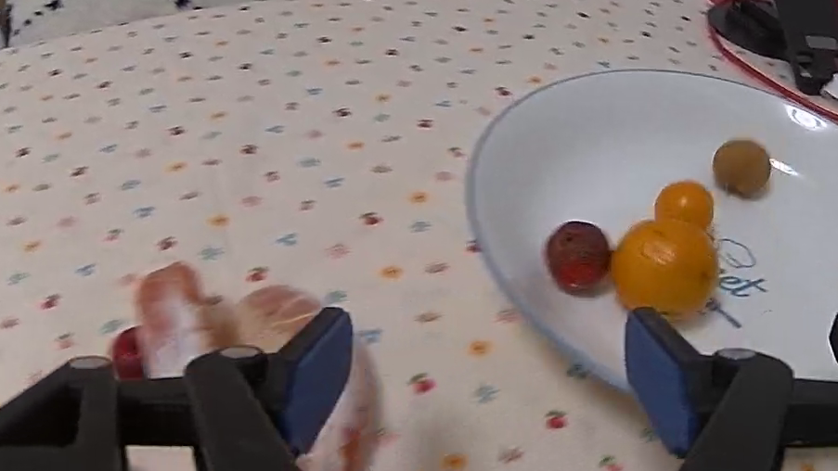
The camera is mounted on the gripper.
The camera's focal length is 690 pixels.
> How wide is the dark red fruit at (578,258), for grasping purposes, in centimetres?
2.5 cm.
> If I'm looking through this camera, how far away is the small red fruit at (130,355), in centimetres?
19.7 cm.
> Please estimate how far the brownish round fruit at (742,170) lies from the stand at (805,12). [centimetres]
20.2 cm.
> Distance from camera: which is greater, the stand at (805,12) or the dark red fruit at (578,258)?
The stand.
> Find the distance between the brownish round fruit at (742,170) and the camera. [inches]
11.9 in.
